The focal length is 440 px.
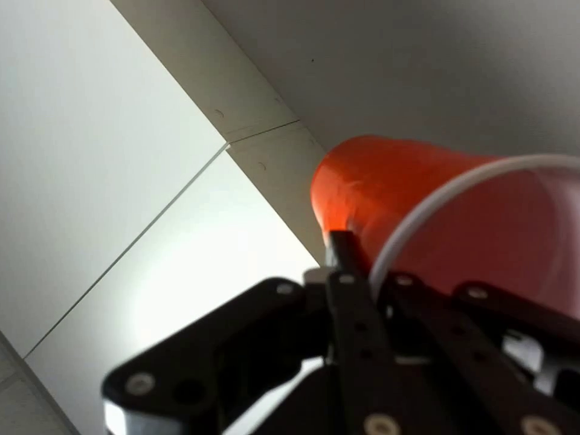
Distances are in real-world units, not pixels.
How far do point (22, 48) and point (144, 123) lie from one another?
0.289 m

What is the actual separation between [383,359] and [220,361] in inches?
1.34

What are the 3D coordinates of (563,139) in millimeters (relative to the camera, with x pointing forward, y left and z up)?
(710, -418, 119)

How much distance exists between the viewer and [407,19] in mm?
755

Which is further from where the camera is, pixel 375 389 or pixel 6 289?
pixel 6 289

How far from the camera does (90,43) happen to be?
2.234ft

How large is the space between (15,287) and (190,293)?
0.513 meters

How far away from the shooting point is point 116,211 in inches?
30.07

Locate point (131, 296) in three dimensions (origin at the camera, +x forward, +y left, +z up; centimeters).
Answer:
(80.9, 29.6, -14.7)

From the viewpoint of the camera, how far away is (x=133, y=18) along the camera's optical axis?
0.663 meters

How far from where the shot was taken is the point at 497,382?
0.082 metres

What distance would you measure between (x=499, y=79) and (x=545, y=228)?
2.050 ft

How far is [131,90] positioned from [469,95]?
545mm

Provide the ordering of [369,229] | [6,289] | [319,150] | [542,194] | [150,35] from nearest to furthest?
[369,229] < [542,194] < [150,35] < [319,150] < [6,289]

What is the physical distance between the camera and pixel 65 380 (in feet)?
3.254

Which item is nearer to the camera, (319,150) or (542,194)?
(542,194)

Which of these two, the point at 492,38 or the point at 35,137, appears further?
the point at 35,137

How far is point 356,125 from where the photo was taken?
2.764ft

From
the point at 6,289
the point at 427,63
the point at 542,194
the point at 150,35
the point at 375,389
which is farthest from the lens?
the point at 6,289

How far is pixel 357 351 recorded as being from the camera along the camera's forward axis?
0.090m

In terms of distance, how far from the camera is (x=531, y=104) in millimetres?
714

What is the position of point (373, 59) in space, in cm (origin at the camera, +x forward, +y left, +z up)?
(79.6, -14.6, 28.0)

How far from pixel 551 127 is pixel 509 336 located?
2.335 feet
